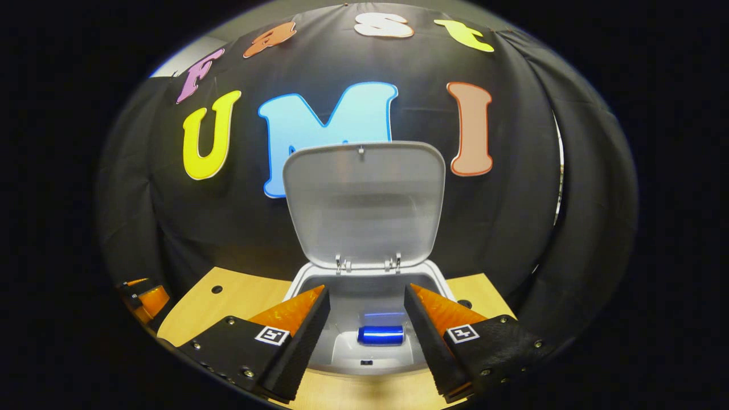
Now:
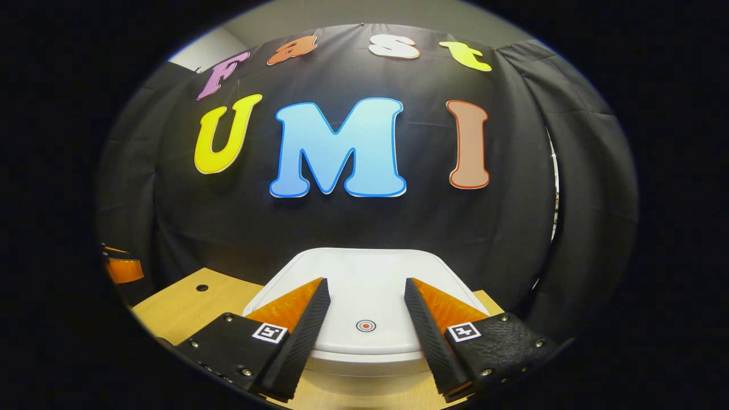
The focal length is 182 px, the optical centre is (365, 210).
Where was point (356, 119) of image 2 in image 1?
[346, 108]
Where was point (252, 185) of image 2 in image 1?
[245, 187]
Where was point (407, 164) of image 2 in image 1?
hidden
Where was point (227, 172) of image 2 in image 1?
[218, 176]
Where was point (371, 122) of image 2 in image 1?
[363, 110]
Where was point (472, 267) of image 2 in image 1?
[473, 252]
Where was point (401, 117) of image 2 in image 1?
[397, 103]
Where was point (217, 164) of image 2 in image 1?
[207, 169]
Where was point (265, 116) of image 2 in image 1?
[247, 113]
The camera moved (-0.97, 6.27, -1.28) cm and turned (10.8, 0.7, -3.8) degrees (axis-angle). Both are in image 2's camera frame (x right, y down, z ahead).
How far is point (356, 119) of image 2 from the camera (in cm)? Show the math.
Same point in image 1: (346, 108)
Lens distortion: too large to triangulate
Depth by eye ≈ 38.7 cm
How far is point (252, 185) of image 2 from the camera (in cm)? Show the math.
Same point in image 1: (245, 187)
Lens distortion: too large to triangulate
Depth by eye ≈ 43.0 cm
